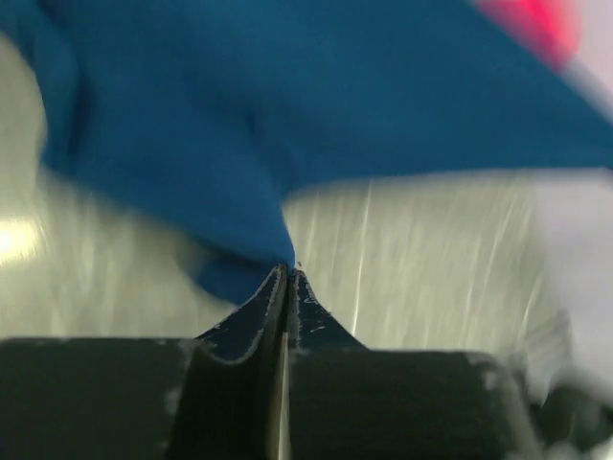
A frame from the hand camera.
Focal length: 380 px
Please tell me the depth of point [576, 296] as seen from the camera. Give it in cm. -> ~70.2 cm.
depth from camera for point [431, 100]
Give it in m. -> ~0.347 m.
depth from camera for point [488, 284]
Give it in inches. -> ~23.0 in.
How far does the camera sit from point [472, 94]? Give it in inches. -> ~13.7 in.
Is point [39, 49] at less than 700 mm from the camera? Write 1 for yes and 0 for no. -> 1
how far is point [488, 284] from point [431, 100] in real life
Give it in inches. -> ~14.0 in.
